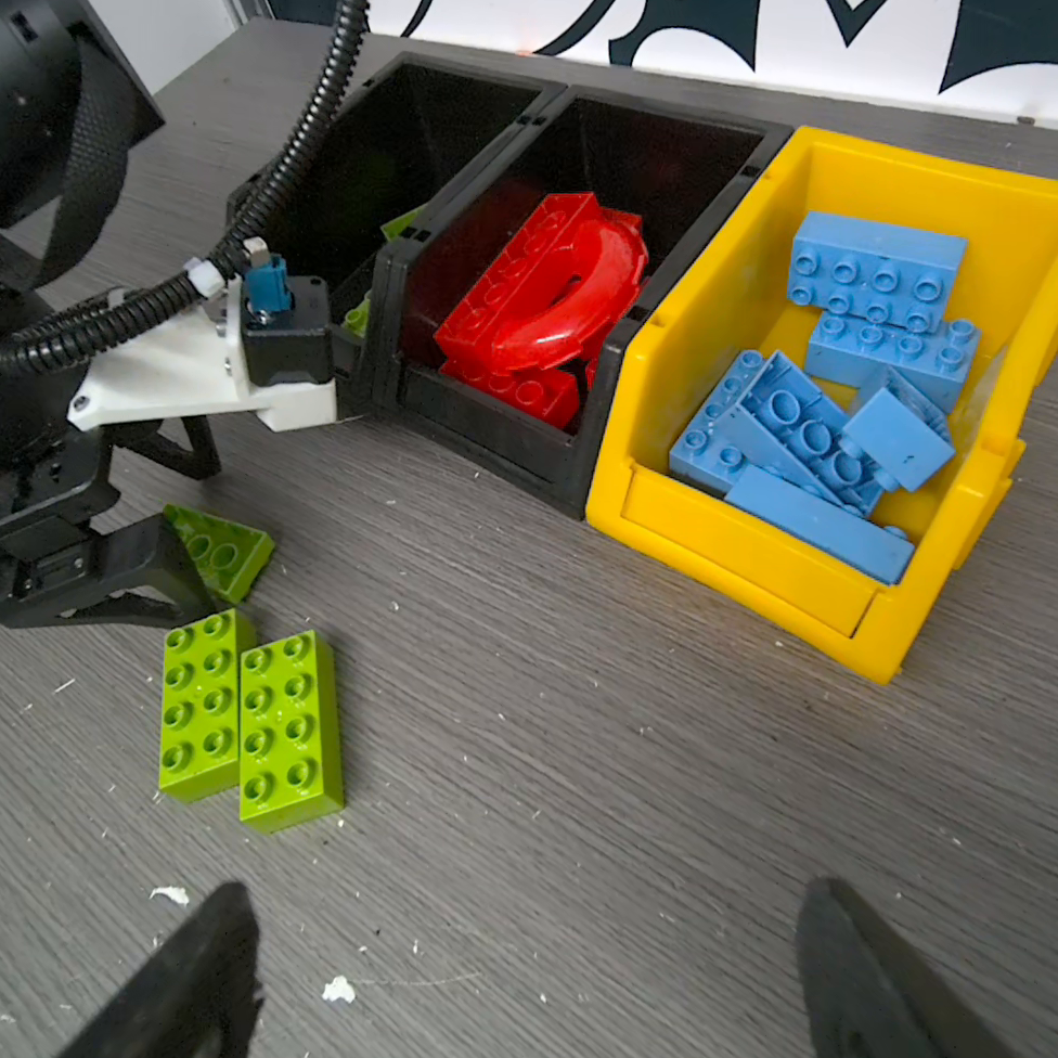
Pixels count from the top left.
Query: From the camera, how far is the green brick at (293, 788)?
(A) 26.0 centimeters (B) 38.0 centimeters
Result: A
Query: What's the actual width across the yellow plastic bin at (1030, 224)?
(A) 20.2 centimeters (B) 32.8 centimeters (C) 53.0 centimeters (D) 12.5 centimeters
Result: D
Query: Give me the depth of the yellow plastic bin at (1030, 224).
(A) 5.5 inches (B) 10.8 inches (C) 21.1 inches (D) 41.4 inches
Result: B
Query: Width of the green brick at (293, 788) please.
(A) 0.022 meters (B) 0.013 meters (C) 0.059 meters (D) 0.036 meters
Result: D
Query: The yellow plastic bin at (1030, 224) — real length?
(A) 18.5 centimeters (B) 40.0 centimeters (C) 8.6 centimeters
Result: A
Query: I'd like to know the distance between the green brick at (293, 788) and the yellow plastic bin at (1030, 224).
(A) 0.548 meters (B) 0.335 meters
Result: B
